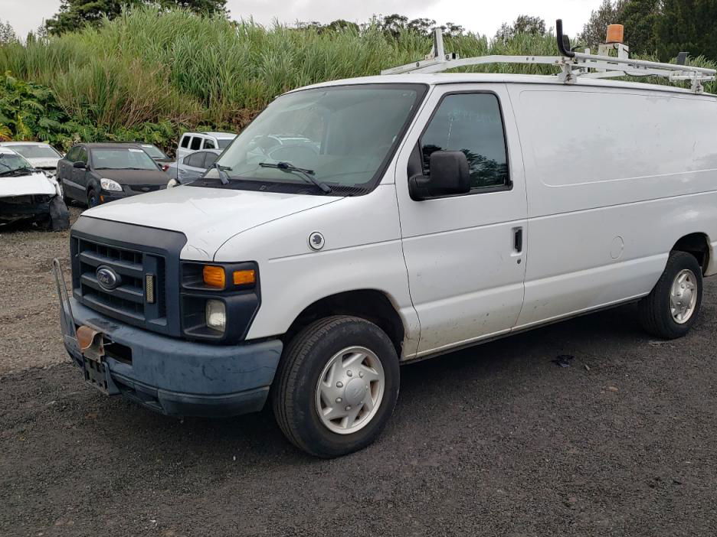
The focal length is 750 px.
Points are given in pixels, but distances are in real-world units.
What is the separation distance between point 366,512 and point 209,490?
0.86 m

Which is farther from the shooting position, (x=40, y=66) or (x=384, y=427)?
(x=40, y=66)

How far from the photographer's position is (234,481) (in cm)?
409

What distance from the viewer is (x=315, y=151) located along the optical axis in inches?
187

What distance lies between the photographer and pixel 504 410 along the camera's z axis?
16.5 ft

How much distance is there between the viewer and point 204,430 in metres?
4.75

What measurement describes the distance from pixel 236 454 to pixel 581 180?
119 inches

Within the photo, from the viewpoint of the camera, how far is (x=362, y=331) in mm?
4216

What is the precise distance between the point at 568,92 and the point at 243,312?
3078 mm

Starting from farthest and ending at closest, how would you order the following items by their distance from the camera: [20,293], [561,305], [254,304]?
[20,293] → [561,305] → [254,304]

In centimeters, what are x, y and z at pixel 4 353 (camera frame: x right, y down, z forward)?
(-296, 71, 645)

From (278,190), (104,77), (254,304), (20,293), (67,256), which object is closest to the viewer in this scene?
(254,304)

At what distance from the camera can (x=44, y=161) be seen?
1818 centimetres

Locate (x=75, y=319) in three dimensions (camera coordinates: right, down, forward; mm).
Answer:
(-1694, 305, 4604)

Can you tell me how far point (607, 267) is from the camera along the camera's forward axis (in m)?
5.71

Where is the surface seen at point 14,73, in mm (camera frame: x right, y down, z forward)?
(-11364, -6449, 25335)

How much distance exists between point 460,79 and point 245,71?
21.6 m

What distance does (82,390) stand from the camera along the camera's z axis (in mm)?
5457

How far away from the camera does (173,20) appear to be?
26886 millimetres

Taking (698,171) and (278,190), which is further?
(698,171)

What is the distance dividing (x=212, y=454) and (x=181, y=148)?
15.1m

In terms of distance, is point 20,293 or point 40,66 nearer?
point 20,293

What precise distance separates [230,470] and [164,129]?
20.9m
